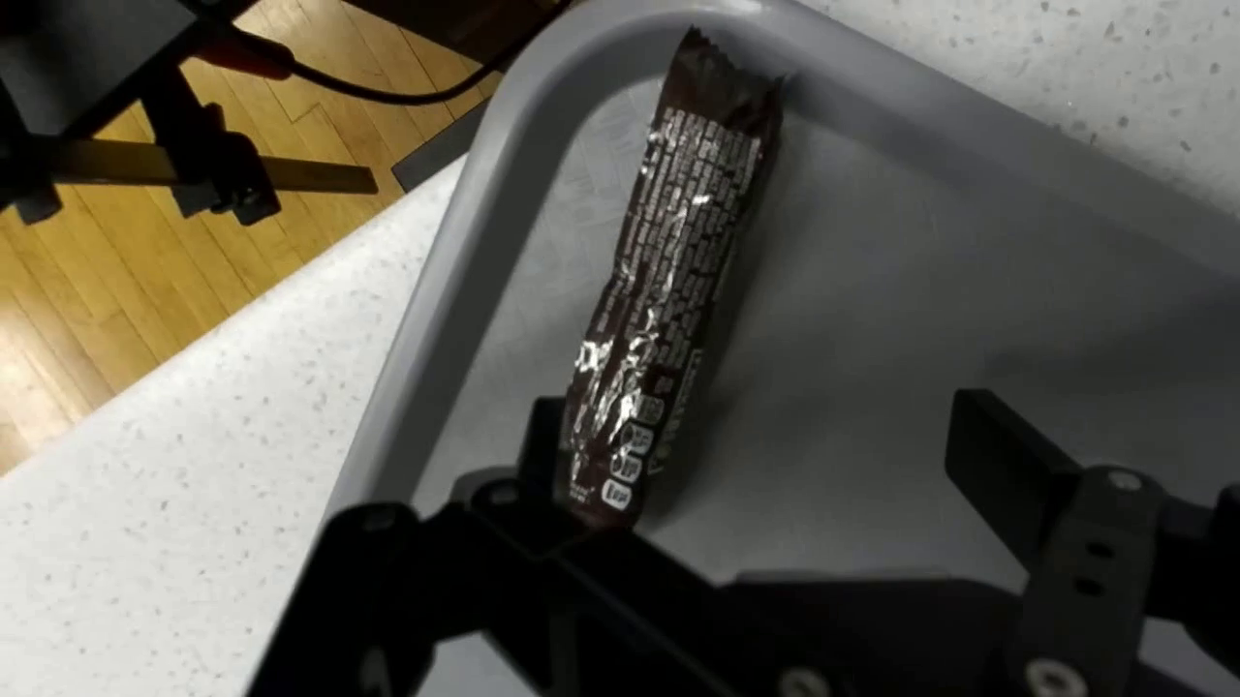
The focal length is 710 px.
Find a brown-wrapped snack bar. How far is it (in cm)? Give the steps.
Position in the image: (717, 112)
Edges: (613, 267), (717, 300)
Size in pixels = sqrt((717 - 613)^2 + (300 - 267)^2) = 109 px
Actual size ≈ 2.7 cm
Depth = focal length * actual size / size in pixels = 710 * 2.7 / 109 = 17.6 cm
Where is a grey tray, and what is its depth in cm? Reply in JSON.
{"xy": [971, 257], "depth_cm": 18.8}
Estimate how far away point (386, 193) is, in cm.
111.0
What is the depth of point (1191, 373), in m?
0.18
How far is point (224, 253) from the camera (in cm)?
117.2
